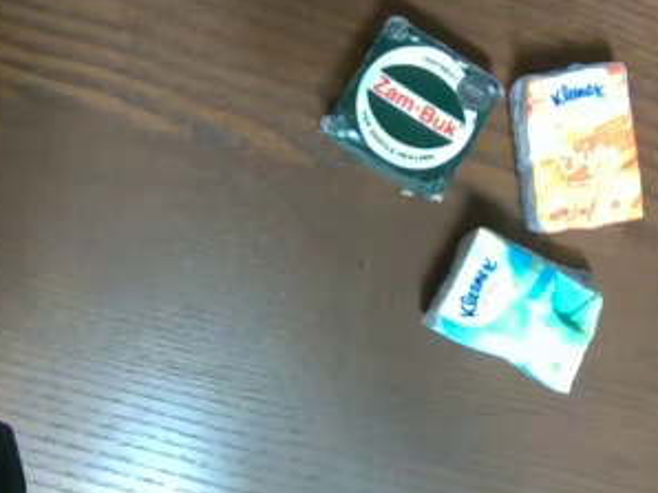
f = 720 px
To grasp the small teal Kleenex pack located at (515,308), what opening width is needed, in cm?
A grasp on the small teal Kleenex pack located at (515,308) requires a jaw opening of about 4.8 cm.

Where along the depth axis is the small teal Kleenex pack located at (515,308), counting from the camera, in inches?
Looking through the camera, the small teal Kleenex pack located at (515,308) is about 12.7 in away.

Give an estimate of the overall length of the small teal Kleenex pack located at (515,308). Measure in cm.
From one end to the other, the small teal Kleenex pack located at (515,308) is roughly 7.2 cm.

